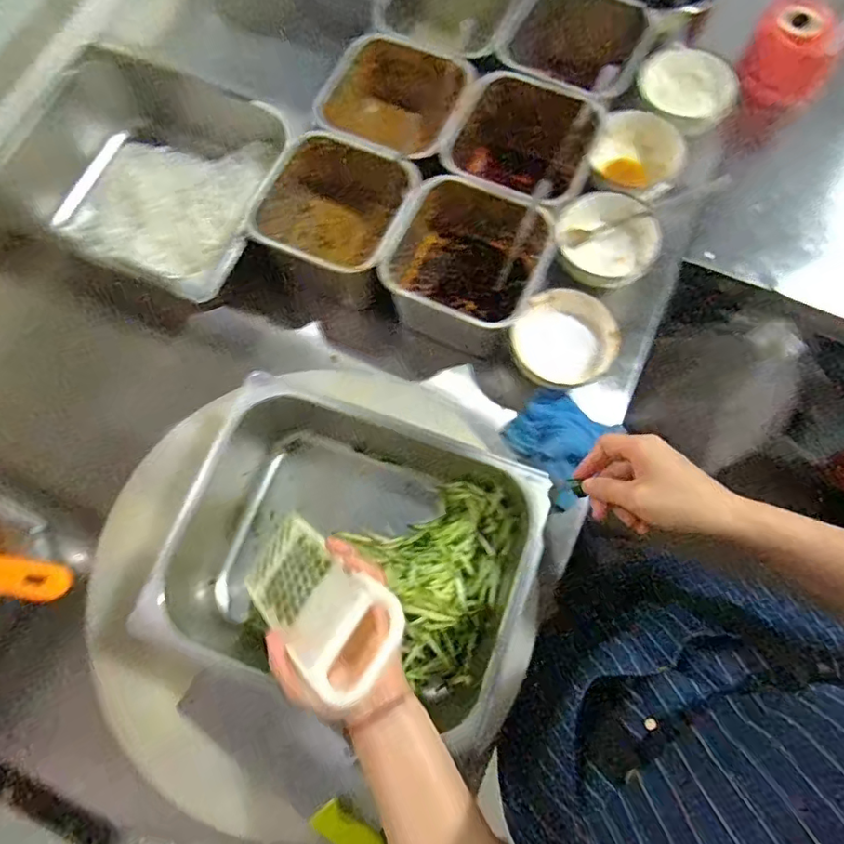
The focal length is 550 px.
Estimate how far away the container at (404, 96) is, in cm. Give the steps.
Edges: (333, 70), (452, 114)
True size: about 15.8 cm
Size in the image = sqrt((452 - 333)^2 + (114 - 70)^2) = 127 px
Depth = focal length * true size / size in the image = 550 * 15.8 / 127 = 68.4 cm
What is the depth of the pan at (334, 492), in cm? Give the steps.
Edges: (184, 502), (521, 625)
True size: about 35.3 cm
Size in the image = sqrt((521 - 184)^2 + (625 - 502)^2) = 359 px
Depth = focal length * true size / size in the image = 550 * 35.3 / 359 = 54.1 cm
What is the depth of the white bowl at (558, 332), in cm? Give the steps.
Edges: (509, 340), (621, 340)
True size: about 12.9 cm
Size in the image = 621 - 509 = 112 px
Depth = focal length * true size / size in the image = 550 * 12.9 / 112 = 63.3 cm
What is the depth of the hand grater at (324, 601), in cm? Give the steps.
Edges: (256, 556), (387, 665)
True size: about 14.9 cm
Size in the image = sqrt((387 - 256)^2 + (665 - 556)^2) = 170 px
Depth = focal length * true size / size in the image = 550 * 14.9 / 170 = 48.2 cm
